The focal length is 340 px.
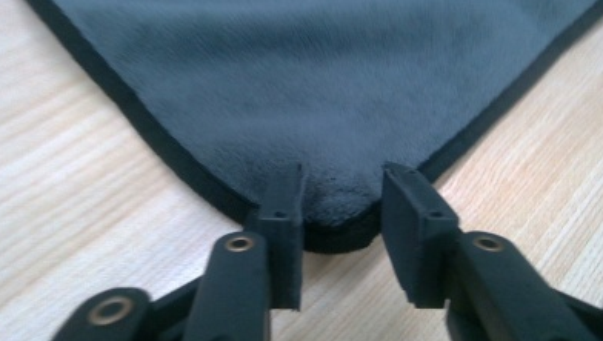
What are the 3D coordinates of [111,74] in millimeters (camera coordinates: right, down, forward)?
(-88, -44, 155)

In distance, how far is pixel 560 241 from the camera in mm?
132

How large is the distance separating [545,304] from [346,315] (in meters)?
0.075

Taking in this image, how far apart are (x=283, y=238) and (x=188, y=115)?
95mm

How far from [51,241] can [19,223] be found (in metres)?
0.016

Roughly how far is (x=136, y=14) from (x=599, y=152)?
230 mm

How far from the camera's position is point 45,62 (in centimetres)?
16.6

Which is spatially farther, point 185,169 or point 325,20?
point 325,20

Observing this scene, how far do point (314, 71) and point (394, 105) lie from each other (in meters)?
0.041

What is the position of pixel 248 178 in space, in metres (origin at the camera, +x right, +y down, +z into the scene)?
(-0.019, 0.003, 0.121)

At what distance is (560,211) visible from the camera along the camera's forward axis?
5.43 inches

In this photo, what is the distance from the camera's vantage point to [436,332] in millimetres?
115

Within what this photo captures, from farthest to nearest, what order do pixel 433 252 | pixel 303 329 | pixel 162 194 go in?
pixel 162 194 > pixel 303 329 > pixel 433 252

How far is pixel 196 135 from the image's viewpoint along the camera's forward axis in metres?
0.142

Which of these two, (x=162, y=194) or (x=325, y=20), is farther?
(x=325, y=20)

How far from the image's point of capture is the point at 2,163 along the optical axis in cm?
14.0

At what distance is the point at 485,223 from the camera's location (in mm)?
134

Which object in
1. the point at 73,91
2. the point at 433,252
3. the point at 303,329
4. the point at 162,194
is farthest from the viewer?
the point at 73,91

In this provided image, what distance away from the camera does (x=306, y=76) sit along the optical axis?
158 mm

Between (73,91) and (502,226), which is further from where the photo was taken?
(73,91)

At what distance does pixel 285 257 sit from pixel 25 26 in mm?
198

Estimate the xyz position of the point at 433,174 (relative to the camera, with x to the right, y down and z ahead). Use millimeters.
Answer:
(55, 2, 139)

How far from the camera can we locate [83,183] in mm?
137
